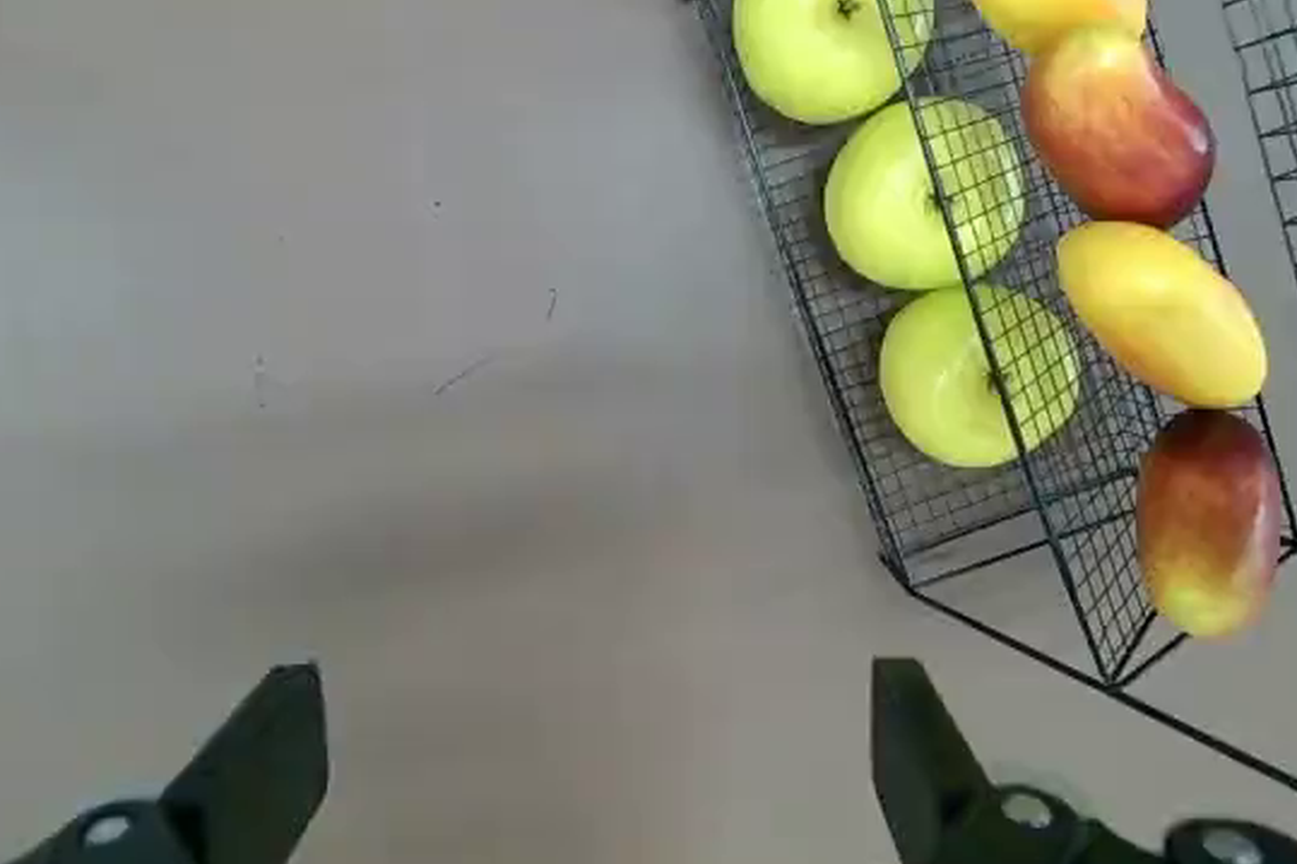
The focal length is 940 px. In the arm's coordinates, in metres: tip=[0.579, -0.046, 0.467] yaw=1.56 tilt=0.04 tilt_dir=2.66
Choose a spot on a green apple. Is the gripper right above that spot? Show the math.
Green apple: pixel (812, 46)
Spot straight below the gripper: (633, 371)
Offset right in the picture ≈ 0.097 m
Offset up in the picture ≈ 0.185 m
Picture right, in the arm's axes = (cos(yaw), sin(yaw)) = (cos(1.56), sin(1.56)) = (0.011, 1.000)
Picture up, in the arm's axes = (-sin(yaw), cos(yaw)) = (-1.000, 0.011)
Move = offset right · picture right + offset up · picture up = 0.097 · (0.011, 1.000) + 0.185 · (-1.000, 0.011) = (-0.184, 0.099) m
Goal = tip + move = (0.579, -0.046) + (-0.184, 0.099) = (0.395, 0.053) m
Length of the move = √((-0.184)² + 0.099²) = 0.209 m
Lined up (within 0.02 m)? 0.209 ≥ 0.02, so no
